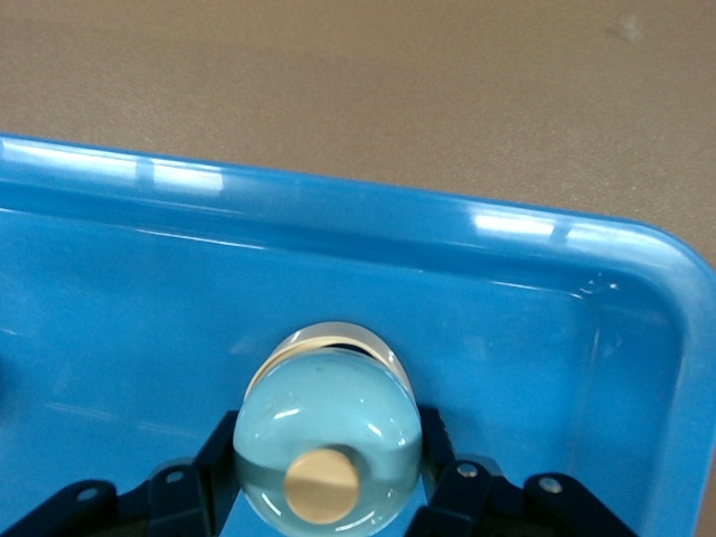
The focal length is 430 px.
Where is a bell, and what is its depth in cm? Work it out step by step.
Location: (327, 436)
Opposite edges: (233, 443), (421, 443)
Size in the image = 421 - 233 = 188 px
True size ≈ 5.5 cm
Depth = focal length · true size / size in the image = 430 · 5.5 / 188 = 12.6 cm
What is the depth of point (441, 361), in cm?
14.9
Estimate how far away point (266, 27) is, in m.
0.143
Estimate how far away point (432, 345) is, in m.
0.148
